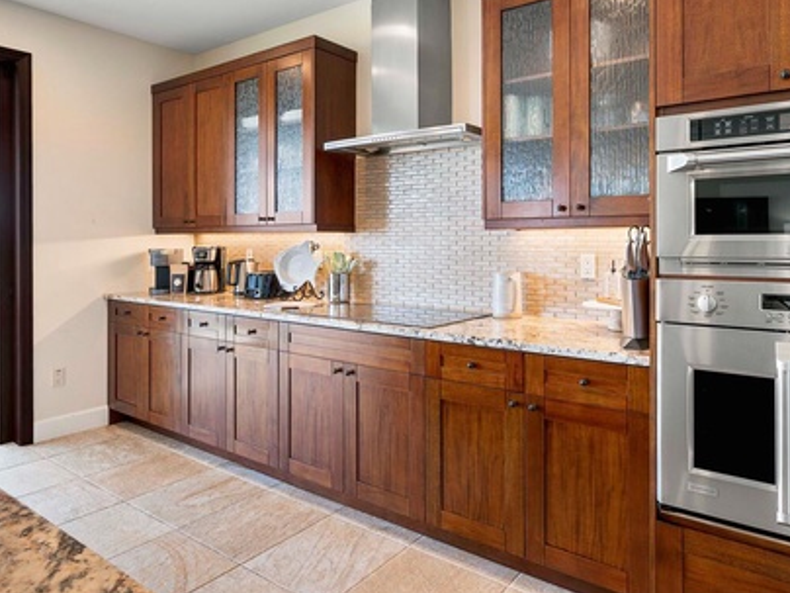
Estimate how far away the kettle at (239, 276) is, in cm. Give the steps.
Opposite edges: (241, 258), (241, 296)
Actual span ≈ 27.2 cm
Apparent span = 296 - 258 = 38 px
Focal length ≈ 570 px
Depth = focal length * actual span / apparent span = 570 * 27.2 / 38 = 408.0 cm
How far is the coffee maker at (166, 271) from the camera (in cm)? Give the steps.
Opposite edges: (166, 248), (166, 293)
Actual span ≈ 32.2 cm
Apparent span = 293 - 248 = 45 px
Depth = focal length * actual span / apparent span = 570 * 32.2 / 45 = 407.9 cm
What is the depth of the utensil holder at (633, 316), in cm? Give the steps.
Opposite edges: (634, 277), (634, 348)
Actual span ≈ 26.3 cm
Apparent span = 348 - 277 = 71 px
Depth = focal length * actual span / apparent span = 570 * 26.3 / 71 = 211.1 cm
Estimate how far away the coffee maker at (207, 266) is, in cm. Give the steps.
Opposite edges: (207, 245), (207, 293)
Actual span ≈ 34.9 cm
Apparent span = 293 - 245 = 48 px
Depth = focal length * actual span / apparent span = 570 * 34.9 / 48 = 414.4 cm
